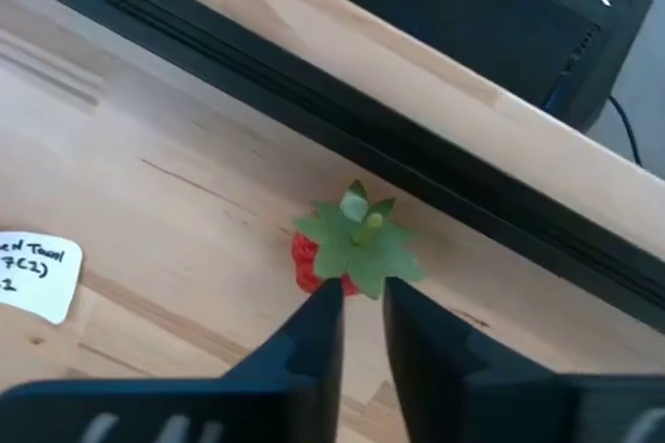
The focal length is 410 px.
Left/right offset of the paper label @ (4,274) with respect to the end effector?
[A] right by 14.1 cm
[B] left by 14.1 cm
B
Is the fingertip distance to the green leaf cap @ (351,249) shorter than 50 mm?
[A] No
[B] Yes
B
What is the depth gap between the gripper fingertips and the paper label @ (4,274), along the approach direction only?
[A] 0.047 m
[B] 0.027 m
A
